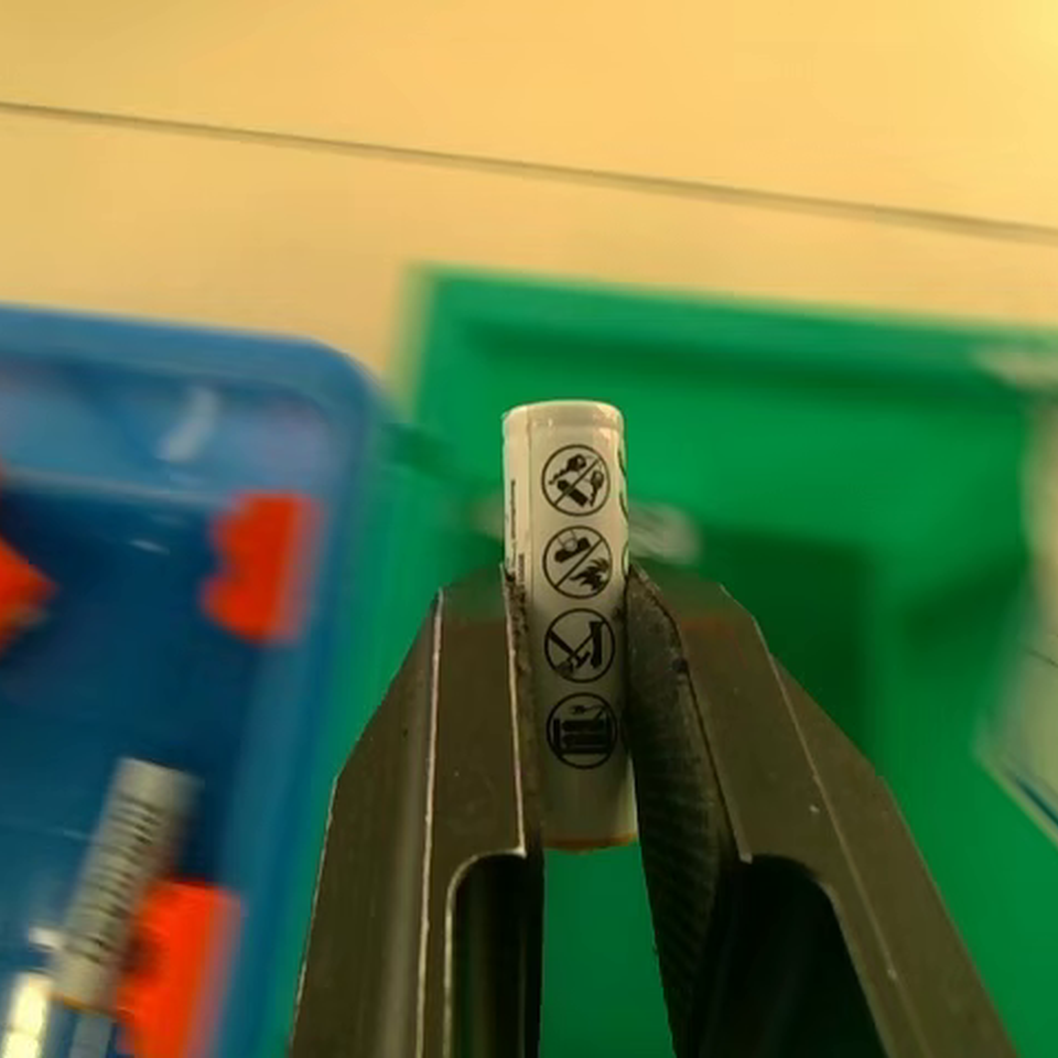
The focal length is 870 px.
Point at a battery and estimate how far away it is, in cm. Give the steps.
Position in the image: (567, 497)
Endpoints: (562, 401), (575, 846)
Span in pixels = √((575 − 562)² + (846 − 401)²) = 445 px
True span ≈ 4.6 cm
Distance = focal length × true span / span in pixels = 870 × 4.6 / 445 = 9.0 cm
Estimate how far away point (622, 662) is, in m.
0.087
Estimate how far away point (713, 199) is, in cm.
25.0
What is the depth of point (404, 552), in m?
0.138
